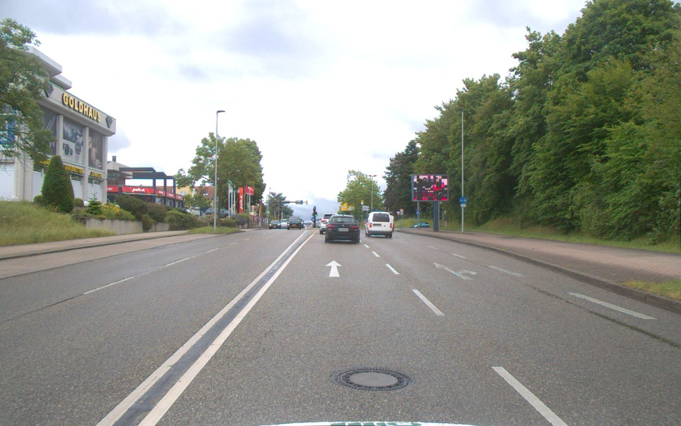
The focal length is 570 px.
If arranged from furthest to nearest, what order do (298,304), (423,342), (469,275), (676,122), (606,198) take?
(606,198)
(676,122)
(469,275)
(298,304)
(423,342)

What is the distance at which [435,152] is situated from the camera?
6833 centimetres

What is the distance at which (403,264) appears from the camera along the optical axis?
1783 centimetres

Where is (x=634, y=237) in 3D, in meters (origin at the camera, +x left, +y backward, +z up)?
(-14.46, -28.73, -1.32)

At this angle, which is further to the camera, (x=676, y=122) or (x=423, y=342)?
(x=676, y=122)

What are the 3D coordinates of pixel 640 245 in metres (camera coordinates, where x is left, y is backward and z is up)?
(-12.23, -23.82, -1.40)

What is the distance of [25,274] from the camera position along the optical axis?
15425 mm

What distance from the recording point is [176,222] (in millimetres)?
60225

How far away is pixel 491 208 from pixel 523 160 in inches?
661

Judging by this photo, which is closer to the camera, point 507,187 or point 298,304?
point 298,304

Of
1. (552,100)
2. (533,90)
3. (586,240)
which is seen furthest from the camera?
(533,90)

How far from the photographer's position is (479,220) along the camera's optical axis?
61713 mm

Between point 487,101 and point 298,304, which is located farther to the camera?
point 487,101

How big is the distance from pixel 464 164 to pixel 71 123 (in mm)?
36210

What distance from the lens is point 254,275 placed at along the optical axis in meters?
14.1

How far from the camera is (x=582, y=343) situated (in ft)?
23.3

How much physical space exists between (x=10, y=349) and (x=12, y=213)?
89.8ft

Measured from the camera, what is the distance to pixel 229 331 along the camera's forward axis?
7.42m

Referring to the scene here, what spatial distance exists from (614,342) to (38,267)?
16.2 metres

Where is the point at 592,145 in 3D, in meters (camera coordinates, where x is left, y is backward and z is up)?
(-13.79, -32.04, 3.42)

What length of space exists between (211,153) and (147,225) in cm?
829

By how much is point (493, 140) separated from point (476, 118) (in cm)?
629

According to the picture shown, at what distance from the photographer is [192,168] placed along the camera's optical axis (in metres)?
54.4
